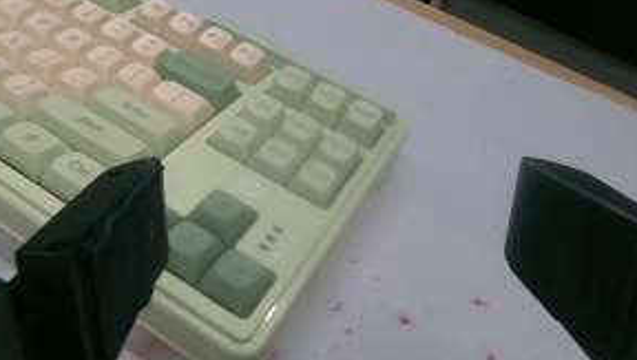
Is the distance from the camera to the spot at (51, 27) greater than the distance to the spot at (268, 283)? Reply YES or NO. YES
What depth does the camera see the spot at (228, 180) at? 18.9 cm
So which is further, the spot at (306, 246) or the spot at (330, 7)? the spot at (330, 7)
Could you estimate how far the spot at (536, 336) is from the camera? 21.2 cm
Say the depth of the spot at (286, 270). 16.7 cm
